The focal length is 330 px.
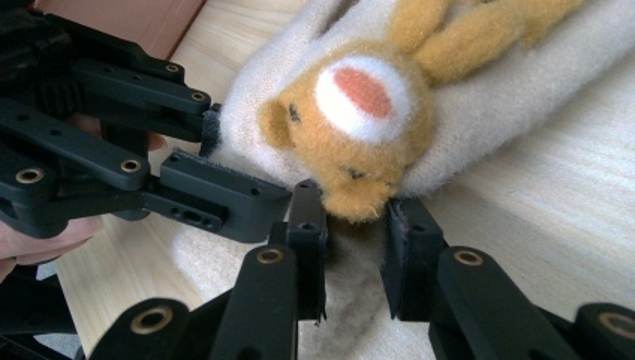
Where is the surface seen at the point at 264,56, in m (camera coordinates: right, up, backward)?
(-0.020, 0.046, -0.121)

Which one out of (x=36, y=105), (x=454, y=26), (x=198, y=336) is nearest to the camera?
(x=198, y=336)

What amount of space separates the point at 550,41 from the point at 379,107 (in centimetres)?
5.7

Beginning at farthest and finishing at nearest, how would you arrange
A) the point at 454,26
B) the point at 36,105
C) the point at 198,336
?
1. the point at 36,105
2. the point at 454,26
3. the point at 198,336

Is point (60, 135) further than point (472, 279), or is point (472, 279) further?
point (60, 135)

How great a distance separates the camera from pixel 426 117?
92 mm

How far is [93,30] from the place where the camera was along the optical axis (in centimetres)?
13.3

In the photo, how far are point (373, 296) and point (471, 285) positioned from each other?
59 millimetres

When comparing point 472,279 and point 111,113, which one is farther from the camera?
point 111,113

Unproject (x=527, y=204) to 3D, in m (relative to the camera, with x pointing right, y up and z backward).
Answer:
(0.066, -0.008, -0.101)

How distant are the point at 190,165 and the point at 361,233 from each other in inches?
2.20

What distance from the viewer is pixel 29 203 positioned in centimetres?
8.4

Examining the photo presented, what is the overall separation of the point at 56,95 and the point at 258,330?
121 millimetres

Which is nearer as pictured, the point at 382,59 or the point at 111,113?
the point at 382,59

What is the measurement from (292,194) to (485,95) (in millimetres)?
66

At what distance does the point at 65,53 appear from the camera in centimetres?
12.0

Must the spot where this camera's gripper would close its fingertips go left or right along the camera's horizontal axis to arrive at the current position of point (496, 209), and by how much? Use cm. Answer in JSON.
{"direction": "right", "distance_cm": 4.9}

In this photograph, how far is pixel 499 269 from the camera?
0.063 metres

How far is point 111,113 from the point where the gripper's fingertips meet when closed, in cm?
9.9

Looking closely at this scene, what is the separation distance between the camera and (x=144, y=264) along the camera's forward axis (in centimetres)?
18.7

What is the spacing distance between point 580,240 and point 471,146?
4.0cm

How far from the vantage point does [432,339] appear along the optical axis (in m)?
0.073

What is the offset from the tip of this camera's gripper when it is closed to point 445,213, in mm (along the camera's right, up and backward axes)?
(36, -5, 0)

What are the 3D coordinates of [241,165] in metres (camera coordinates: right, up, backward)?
(-0.029, 0.005, -0.125)

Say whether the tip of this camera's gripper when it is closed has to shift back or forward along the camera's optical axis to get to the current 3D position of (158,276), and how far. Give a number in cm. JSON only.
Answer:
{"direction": "forward", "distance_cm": 6.6}

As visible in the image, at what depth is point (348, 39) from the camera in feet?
0.330

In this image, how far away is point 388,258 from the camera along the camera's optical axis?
0.283ft
